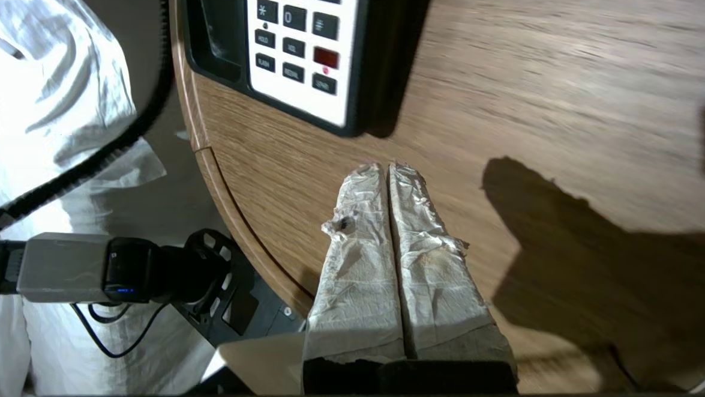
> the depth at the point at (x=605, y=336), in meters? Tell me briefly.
The point at (x=605, y=336) lies at roughly 0.154 meters from the camera.
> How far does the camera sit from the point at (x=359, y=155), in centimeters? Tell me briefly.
The z-distance from the camera to the point at (x=359, y=155) is 21.6 centimeters.
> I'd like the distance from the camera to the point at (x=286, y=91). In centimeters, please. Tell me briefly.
The point at (x=286, y=91) sits 20.5 centimeters from the camera.
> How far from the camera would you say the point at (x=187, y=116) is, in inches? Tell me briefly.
The z-distance from the camera to the point at (x=187, y=116) is 12.5 inches.
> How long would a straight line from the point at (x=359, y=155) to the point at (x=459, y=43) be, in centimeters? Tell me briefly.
The real-world distance between the point at (x=359, y=155) and the point at (x=459, y=43) is approximately 7.9 centimeters.
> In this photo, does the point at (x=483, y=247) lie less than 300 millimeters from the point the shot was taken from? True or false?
true
